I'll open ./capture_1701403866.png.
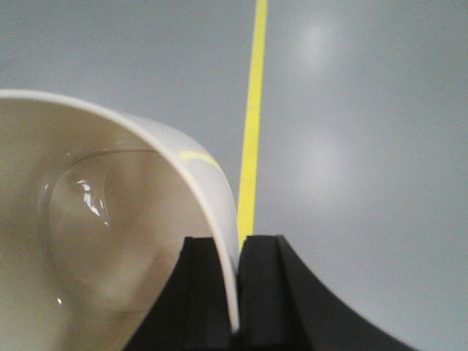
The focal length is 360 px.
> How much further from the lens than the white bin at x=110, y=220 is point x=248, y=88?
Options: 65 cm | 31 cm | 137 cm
137 cm
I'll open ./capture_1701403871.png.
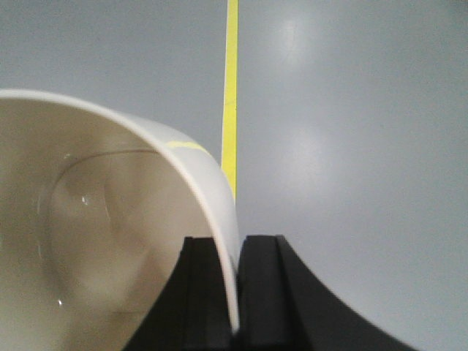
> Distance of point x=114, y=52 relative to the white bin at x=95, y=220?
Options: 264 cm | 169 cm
169 cm
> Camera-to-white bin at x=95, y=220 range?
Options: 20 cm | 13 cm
20 cm
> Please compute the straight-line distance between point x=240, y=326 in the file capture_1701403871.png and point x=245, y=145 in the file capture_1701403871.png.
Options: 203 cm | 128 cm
128 cm
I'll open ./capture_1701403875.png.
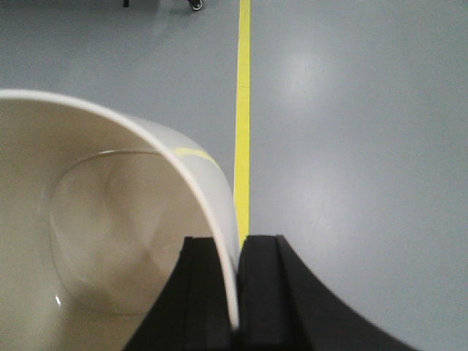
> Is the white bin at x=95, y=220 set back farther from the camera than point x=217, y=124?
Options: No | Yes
No
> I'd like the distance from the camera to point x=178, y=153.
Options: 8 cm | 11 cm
11 cm
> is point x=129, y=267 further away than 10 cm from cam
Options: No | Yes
Yes
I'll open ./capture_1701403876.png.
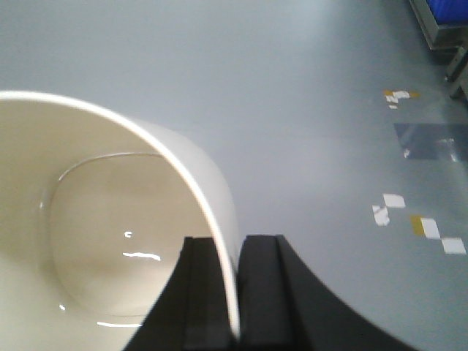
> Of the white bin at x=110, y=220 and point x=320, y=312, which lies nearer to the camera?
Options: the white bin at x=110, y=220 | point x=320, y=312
point x=320, y=312
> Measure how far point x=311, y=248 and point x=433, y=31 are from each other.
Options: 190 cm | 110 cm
110 cm
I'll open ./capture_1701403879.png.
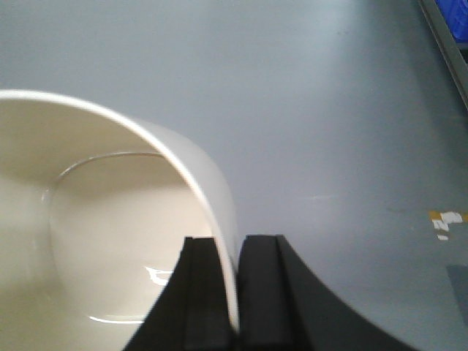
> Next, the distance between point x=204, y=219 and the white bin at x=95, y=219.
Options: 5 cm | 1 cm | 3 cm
5 cm
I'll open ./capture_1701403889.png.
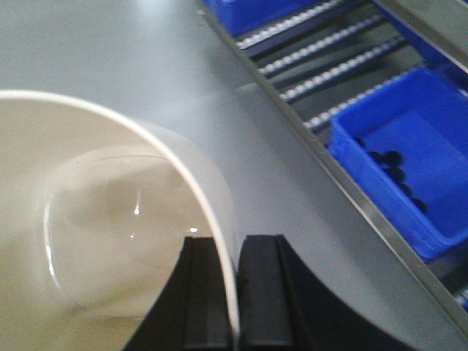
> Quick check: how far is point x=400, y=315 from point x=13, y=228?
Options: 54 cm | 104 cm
104 cm
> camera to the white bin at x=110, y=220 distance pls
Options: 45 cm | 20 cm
20 cm
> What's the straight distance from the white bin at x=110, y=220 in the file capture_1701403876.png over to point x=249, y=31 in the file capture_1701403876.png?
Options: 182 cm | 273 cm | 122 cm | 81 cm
182 cm
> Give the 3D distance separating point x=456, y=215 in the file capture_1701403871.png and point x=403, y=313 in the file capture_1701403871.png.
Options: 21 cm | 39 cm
39 cm
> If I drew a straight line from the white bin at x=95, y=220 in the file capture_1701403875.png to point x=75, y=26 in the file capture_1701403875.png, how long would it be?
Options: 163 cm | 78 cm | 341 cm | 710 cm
163 cm
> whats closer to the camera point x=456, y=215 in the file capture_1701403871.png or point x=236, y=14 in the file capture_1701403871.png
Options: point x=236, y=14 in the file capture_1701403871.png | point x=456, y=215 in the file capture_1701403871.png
point x=456, y=215 in the file capture_1701403871.png
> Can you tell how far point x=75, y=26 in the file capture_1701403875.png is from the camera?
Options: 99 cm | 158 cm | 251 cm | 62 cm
158 cm
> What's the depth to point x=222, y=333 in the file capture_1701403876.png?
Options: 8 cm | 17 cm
8 cm
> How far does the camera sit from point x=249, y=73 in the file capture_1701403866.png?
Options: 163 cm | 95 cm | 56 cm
163 cm
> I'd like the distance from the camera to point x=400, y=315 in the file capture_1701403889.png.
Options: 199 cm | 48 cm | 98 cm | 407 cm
98 cm
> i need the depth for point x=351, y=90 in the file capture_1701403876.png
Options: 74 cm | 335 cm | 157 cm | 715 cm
157 cm
